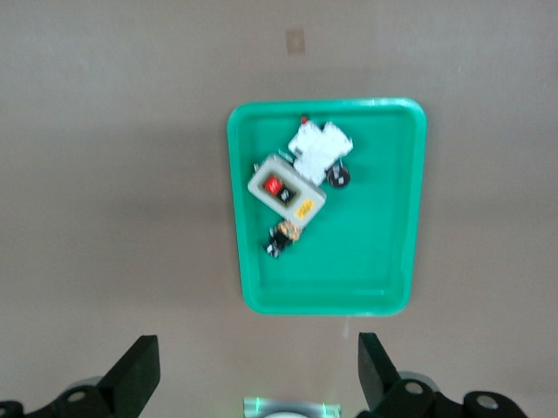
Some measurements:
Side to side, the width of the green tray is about 10.3 inches.
